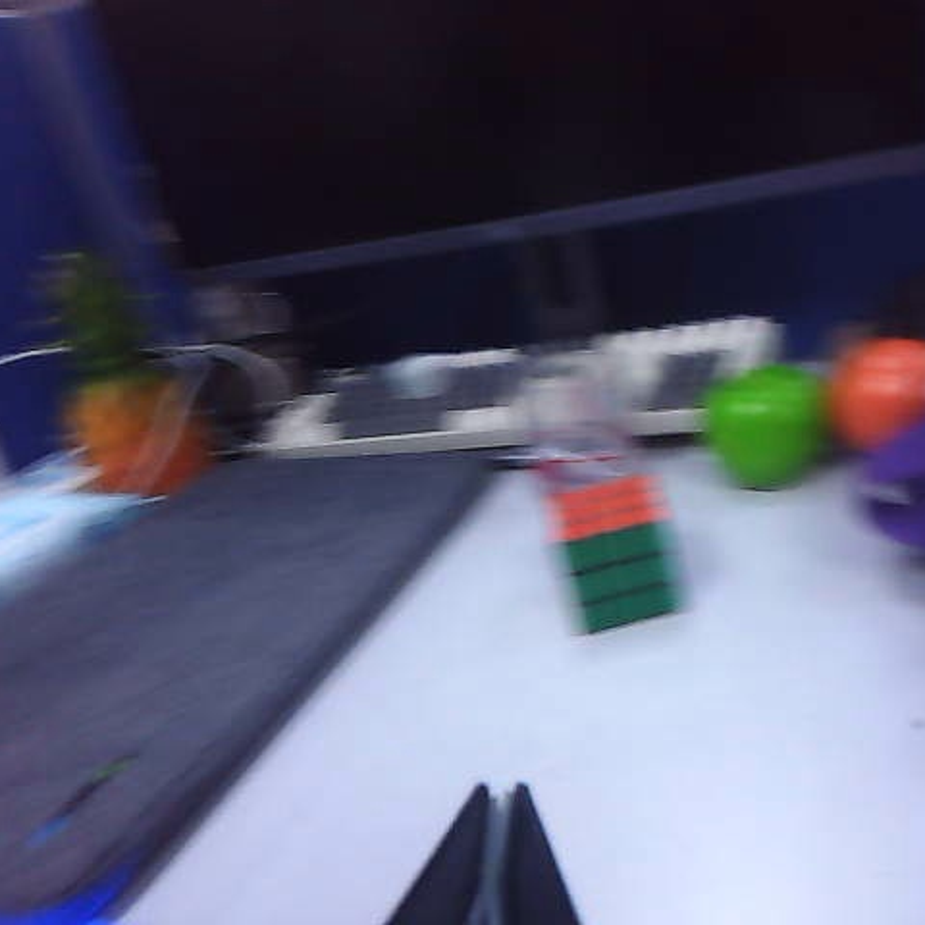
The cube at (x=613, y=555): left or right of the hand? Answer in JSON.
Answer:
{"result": "right"}
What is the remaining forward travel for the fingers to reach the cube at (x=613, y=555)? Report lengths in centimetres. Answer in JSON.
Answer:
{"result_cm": 30}
